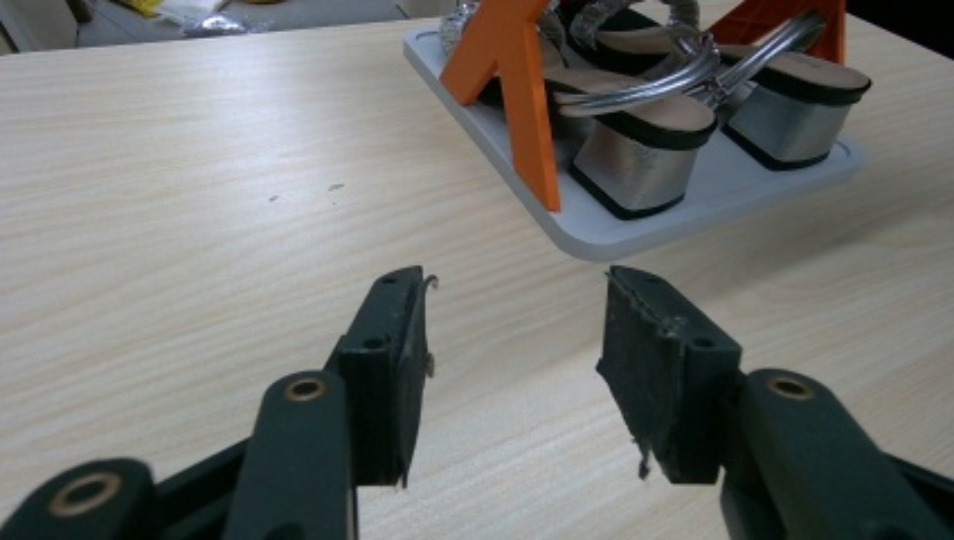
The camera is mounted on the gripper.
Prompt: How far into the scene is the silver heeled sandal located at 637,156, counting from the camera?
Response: Approx. 23.9 cm.

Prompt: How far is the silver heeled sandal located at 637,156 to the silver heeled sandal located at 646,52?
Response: Approx. 16.2 cm.

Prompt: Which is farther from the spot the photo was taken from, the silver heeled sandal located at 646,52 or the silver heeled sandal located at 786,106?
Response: The silver heeled sandal located at 646,52.

